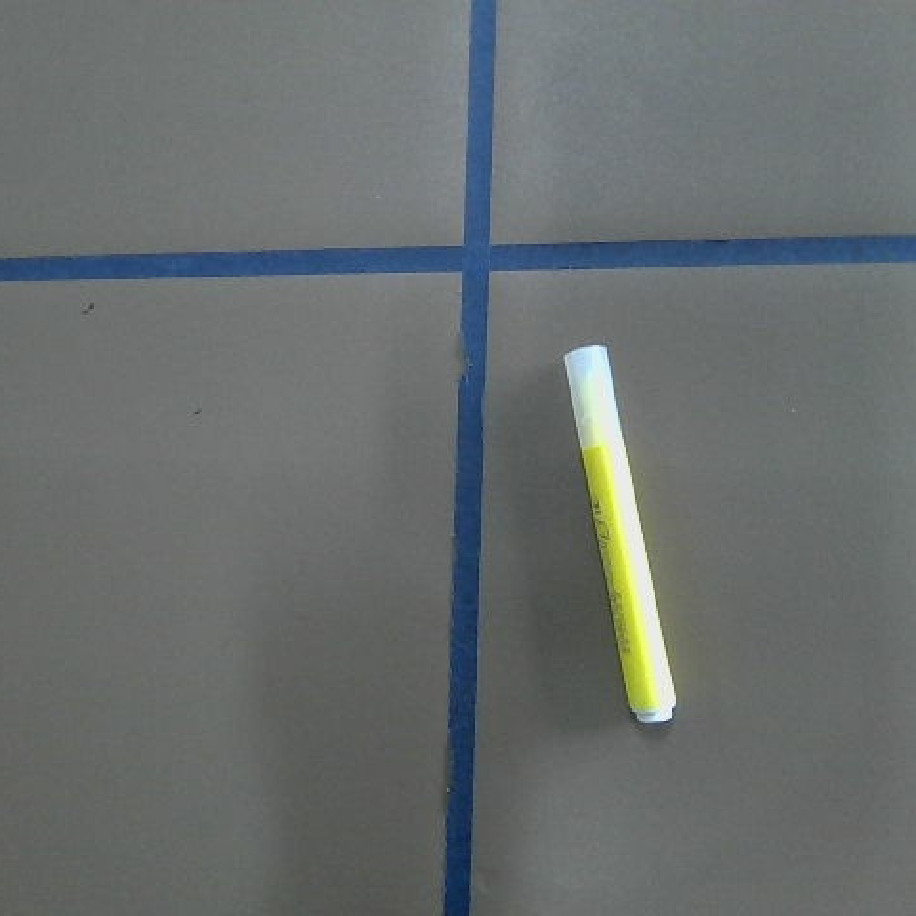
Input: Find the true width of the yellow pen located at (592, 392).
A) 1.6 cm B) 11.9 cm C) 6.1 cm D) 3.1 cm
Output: A
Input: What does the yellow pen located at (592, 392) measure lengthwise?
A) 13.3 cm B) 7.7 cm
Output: A
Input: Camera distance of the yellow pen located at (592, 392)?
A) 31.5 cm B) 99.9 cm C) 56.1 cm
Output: A
